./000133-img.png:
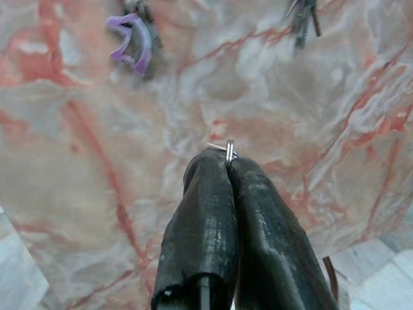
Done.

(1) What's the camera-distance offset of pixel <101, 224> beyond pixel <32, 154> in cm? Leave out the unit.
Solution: 8.8
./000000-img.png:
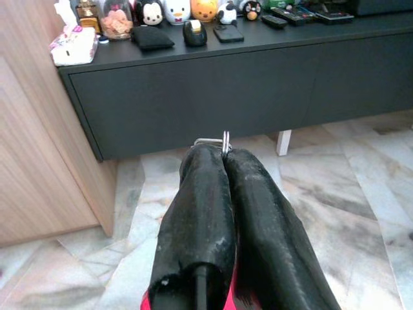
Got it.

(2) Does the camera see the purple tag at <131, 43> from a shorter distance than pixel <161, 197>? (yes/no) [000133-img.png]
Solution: yes
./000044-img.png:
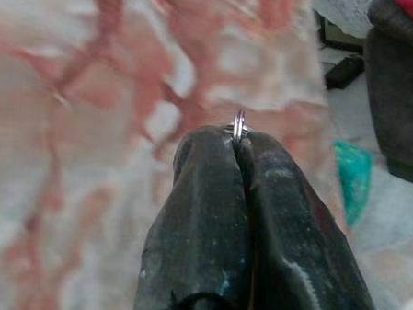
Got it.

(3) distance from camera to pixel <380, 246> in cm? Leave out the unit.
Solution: 96.1
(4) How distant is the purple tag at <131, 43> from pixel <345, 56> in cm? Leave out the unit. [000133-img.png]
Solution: 31.0
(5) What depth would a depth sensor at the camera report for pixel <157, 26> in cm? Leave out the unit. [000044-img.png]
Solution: 22.5
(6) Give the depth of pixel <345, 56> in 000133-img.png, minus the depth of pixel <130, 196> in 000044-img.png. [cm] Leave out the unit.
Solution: 13.3
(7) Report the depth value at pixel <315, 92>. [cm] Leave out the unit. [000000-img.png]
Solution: 91.5
